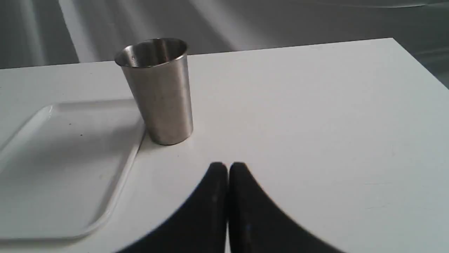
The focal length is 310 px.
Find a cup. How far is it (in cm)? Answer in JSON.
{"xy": [159, 93], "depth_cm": 37.1}
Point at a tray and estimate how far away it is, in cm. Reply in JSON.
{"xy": [59, 197], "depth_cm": 35.7}
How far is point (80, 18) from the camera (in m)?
0.967
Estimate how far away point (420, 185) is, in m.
0.333
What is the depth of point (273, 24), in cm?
108.4
